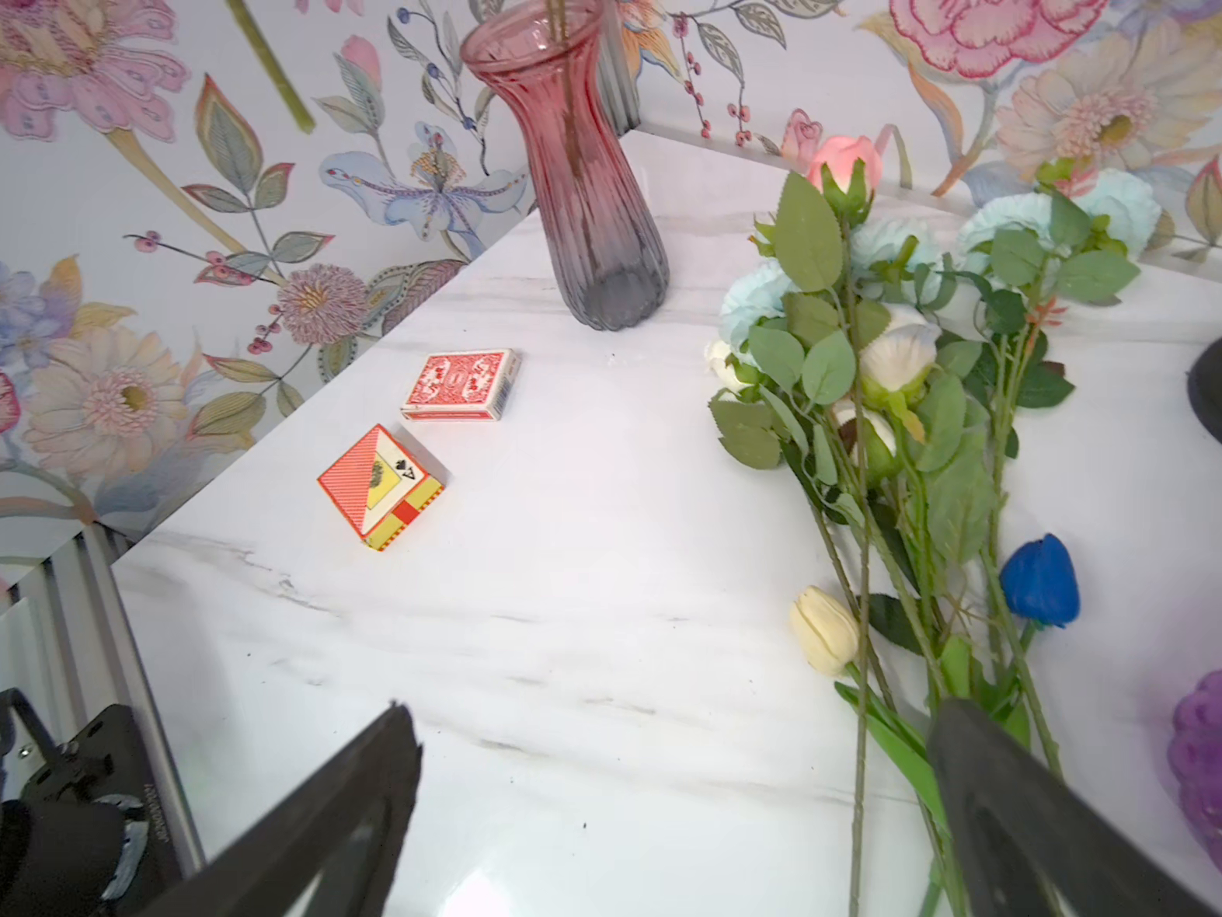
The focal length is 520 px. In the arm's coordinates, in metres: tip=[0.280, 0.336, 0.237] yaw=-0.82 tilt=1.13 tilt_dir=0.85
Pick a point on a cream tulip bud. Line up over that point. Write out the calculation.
Cream tulip bud: pixel (826, 629)
Spot straight below the gripper: (762, 828)
Offset right in the picture ≈ 0.045 m
Offset up in the picture ≈ 0.081 m
Picture right, in the arm's axes = (cos(yaw), sin(yaw)) = (cos(-0.82), sin(-0.82)) = (0.682, -0.731)
Picture up, in the arm's axes = (-sin(yaw), cos(yaw)) = (0.731, 0.682)
Move = offset right * picture right + offset up * picture up = 0.045 * (0.682, -0.731) + 0.081 * (0.731, 0.682) = (0.090, 0.022) m
Goal = tip + move = (0.280, 0.336) + (0.090, 0.022) = (0.370, 0.358) m
Distance to move = sqrt(0.090^2 + 0.022^2) = 0.093 m
Lined up to begin with (within 0.02 m)? 0.093 >= 0.02, so no
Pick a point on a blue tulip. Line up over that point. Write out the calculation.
Blue tulip: pixel (1039, 580)
Spot straight below the gripper: (762, 828)
Offset right in the picture ≈ 0.154 m
Offset up in the picture ≈ 0.097 m
Picture right, in the arm's axes = (cos(yaw), sin(yaw)) = (cos(-0.82), sin(-0.82)) = (0.682, -0.731)
Picture up, in the arm's axes = (-sin(yaw), cos(yaw)) = (0.731, 0.682)
Move = offset right * picture right + offset up * picture up = 0.154 * (0.682, -0.731) + 0.097 * (0.731, 0.682) = (0.176, -0.046) m
Goal = tip + move = (0.280, 0.336) + (0.176, -0.046) = (0.456, 0.290) m
Distance to move = sqrt(0.176^2 + (-0.046)^2) = 0.182 m
Lined up to begin with (within 0.02 m)? 0.182 >= 0.02, so no
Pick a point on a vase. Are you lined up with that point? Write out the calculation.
Vase: pixel (536, 66)
Spot straight below the gripper: (762, 828)
Offset right in the picture ≈ -0.088 m
Offset up in the picture ≈ 0.353 m
Picture right, in the arm's axes = (cos(yaw), sin(yaw)) = (cos(-0.82), sin(-0.82)) = (0.682, -0.731)
Picture up, in the arm's axes = (-sin(yaw), cos(yaw)) = (0.731, 0.682)
Move = offset right * picture right + offset up * picture up = -0.088 * (0.682, -0.731) + 0.353 * (0.731, 0.682) = (0.198, 0.305) m
Goal = tip + move = (0.280, 0.336) + (0.198, 0.305) = (0.478, 0.641) m
Distance to move = sqrt(0.198^2 + 0.305^2) = 0.364 m
Lined up (within 0.02 m)? 0.364 >= 0.02, so no
